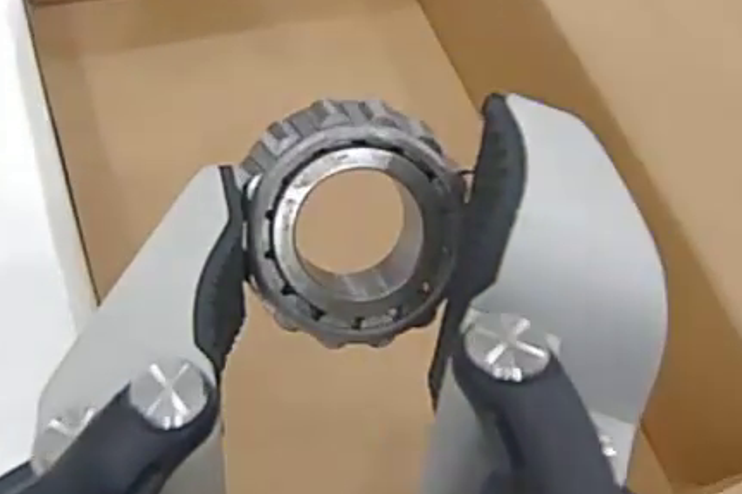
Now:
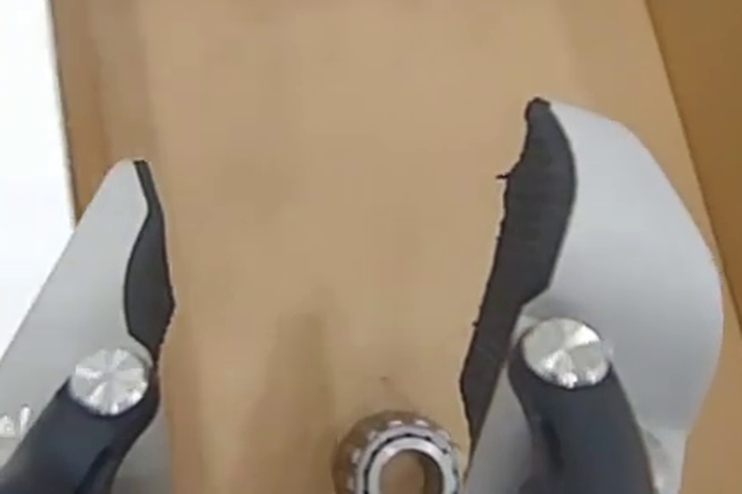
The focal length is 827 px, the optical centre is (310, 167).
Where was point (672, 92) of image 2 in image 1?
[474, 103]
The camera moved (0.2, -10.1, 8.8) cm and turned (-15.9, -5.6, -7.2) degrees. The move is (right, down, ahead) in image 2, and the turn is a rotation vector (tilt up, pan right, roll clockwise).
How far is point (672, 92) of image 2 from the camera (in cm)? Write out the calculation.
Match in image 1: (474, 103)
Lens distortion: too large to triangulate
Estimated depth ≈ 28.5 cm
